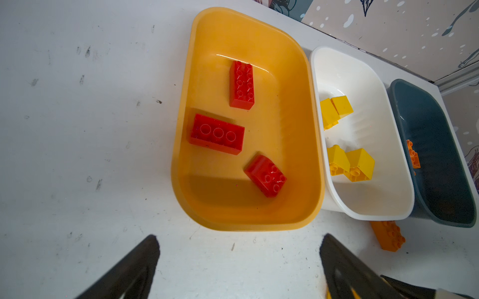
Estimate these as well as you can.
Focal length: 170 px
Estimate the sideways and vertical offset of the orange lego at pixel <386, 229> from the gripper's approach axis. right: 23.7 cm, then down: 14.4 cm
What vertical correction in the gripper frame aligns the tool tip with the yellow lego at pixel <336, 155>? down: 3.7 cm
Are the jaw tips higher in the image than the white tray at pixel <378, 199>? no
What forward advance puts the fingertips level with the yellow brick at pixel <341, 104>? 22.6 cm
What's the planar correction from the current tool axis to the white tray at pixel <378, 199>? right: 22.6 cm, then down: 10.7 cm
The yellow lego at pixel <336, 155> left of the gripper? no
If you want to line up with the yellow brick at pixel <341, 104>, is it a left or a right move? right
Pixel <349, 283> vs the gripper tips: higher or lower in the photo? lower
